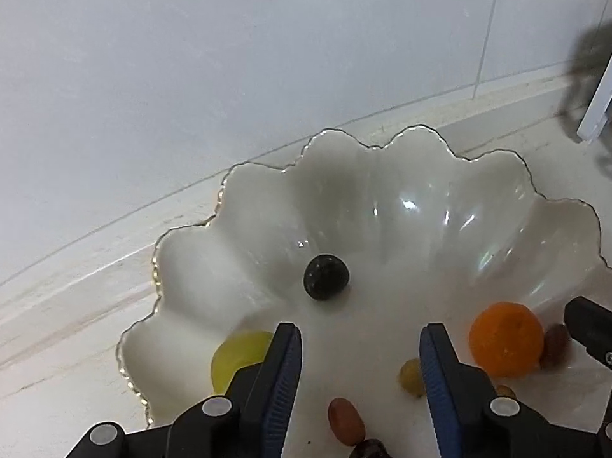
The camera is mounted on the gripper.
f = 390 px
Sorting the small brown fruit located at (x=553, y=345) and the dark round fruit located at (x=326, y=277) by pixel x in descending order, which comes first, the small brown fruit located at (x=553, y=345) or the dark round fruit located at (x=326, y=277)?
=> the small brown fruit
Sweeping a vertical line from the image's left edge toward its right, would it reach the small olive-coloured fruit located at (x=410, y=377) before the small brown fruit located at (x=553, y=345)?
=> yes
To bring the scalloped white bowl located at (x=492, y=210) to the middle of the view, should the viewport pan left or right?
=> right
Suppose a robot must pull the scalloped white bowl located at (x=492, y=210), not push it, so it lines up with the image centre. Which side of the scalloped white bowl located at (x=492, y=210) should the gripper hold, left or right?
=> left
